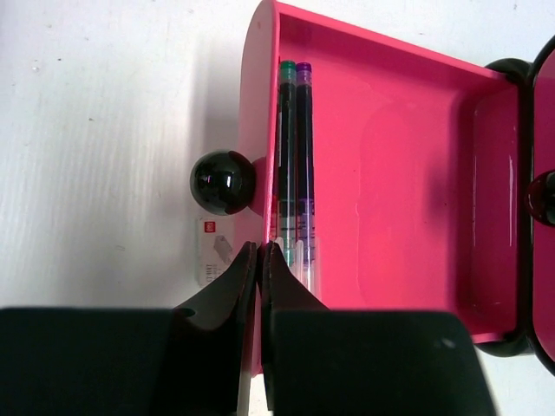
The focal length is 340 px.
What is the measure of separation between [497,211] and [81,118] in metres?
0.302

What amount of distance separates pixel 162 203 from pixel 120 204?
0.030m

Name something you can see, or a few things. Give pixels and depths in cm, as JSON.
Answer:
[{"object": "small white eraser", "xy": [210, 250], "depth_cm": 25.7}, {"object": "black knob", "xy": [222, 181], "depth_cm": 14.8}, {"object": "lowest drawer", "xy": [389, 165], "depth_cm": 21.8}]

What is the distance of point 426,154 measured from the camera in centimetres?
22.7

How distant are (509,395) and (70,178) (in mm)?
454

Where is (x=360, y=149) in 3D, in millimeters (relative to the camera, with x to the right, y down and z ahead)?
(51, -40, 212)

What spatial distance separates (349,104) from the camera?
0.209 meters

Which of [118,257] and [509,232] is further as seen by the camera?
[118,257]

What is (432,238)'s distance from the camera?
228 mm

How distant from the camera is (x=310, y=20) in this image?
17.1 centimetres

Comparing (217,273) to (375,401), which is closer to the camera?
(375,401)

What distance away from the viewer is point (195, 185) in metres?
0.152

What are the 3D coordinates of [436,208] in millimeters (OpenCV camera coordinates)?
(108, -3, 230)

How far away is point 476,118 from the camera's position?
23.8cm

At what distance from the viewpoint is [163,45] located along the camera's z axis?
269mm

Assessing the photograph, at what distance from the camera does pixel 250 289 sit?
9.6cm

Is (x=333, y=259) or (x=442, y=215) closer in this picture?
(x=333, y=259)

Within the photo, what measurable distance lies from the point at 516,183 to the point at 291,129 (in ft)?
0.492
